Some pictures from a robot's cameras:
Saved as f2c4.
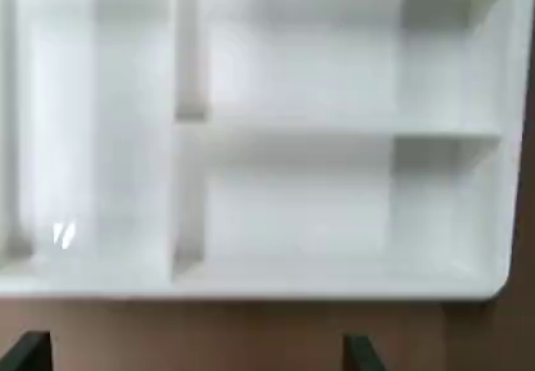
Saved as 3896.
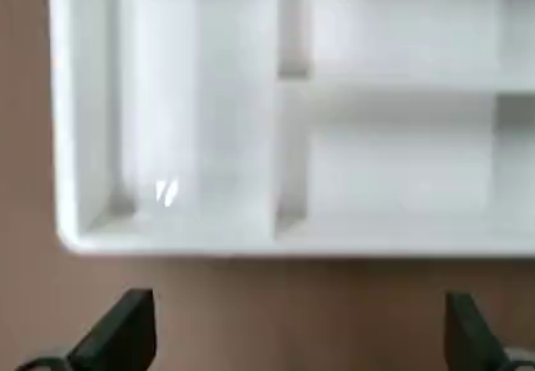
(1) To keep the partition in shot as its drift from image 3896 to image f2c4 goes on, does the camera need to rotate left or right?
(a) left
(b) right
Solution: (a)
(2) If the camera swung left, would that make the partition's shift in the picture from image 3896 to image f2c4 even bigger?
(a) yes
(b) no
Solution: (b)
